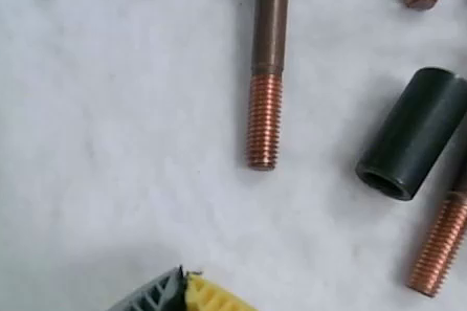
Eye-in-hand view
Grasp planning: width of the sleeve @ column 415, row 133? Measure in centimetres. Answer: Probably around 1.8 cm.
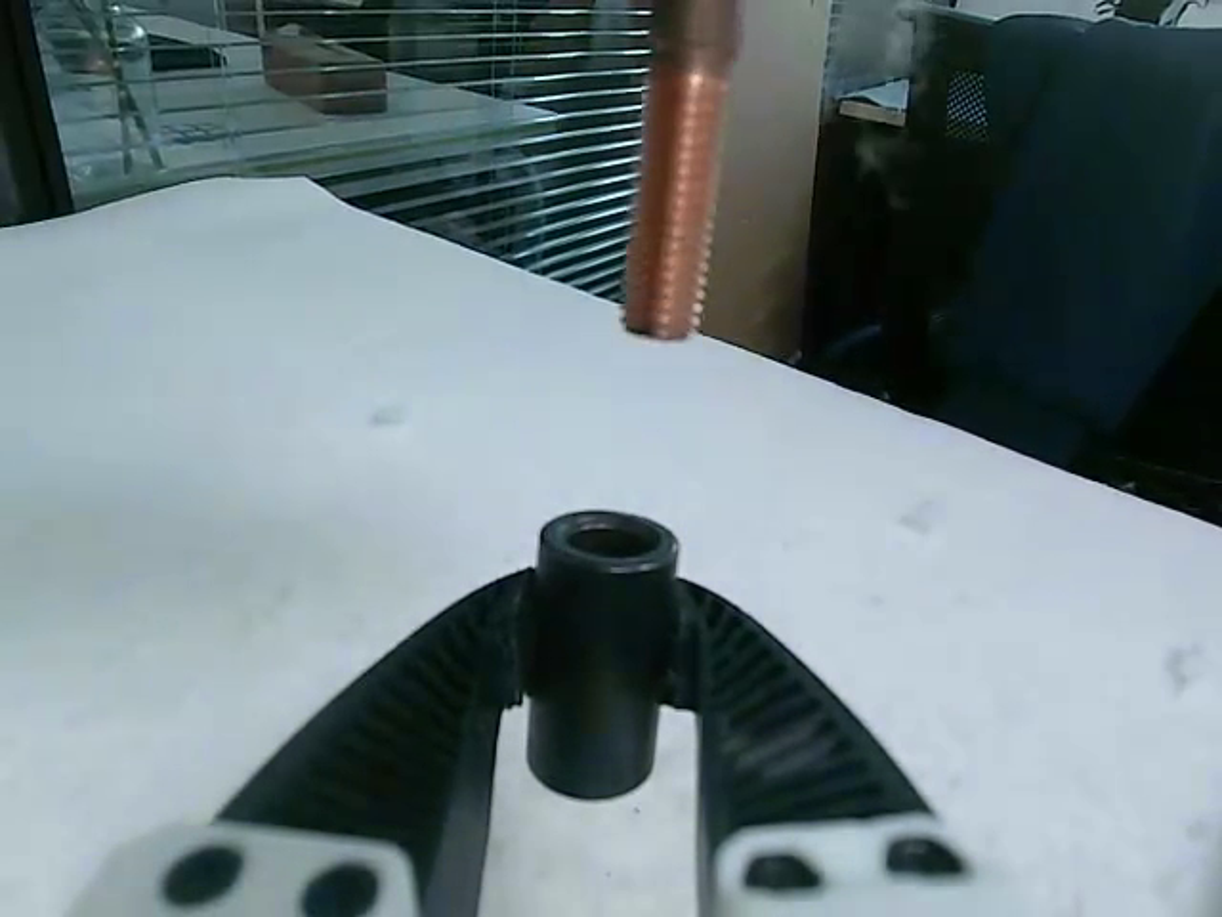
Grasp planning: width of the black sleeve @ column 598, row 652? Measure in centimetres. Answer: Probably around 2.2 cm.
